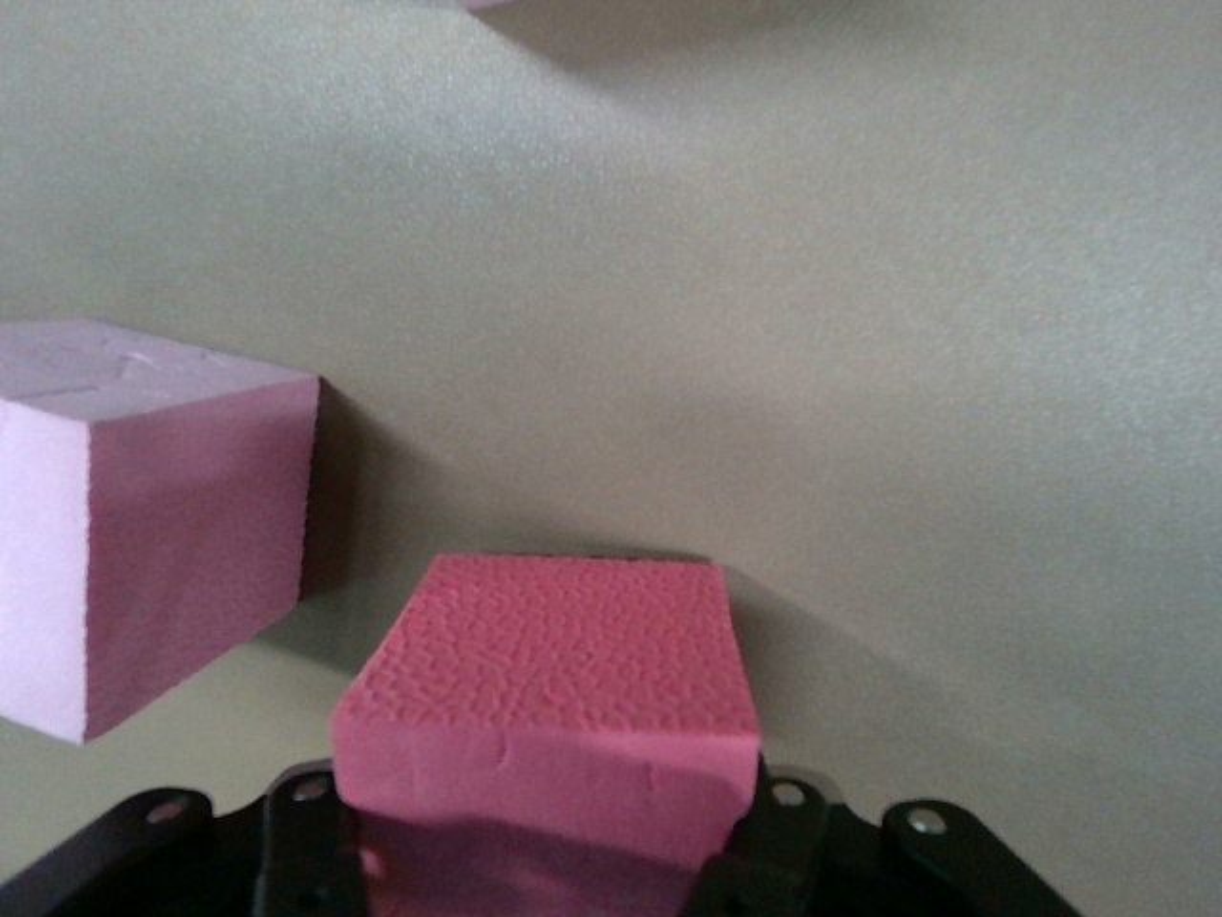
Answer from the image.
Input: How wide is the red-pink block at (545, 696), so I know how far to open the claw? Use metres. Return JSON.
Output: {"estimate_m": 0.058}
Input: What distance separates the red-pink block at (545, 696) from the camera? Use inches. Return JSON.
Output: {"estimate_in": 4.2}
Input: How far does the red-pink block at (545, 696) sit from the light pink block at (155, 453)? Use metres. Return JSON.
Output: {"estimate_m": 0.080}
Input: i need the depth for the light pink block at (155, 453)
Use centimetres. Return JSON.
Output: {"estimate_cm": 12.6}
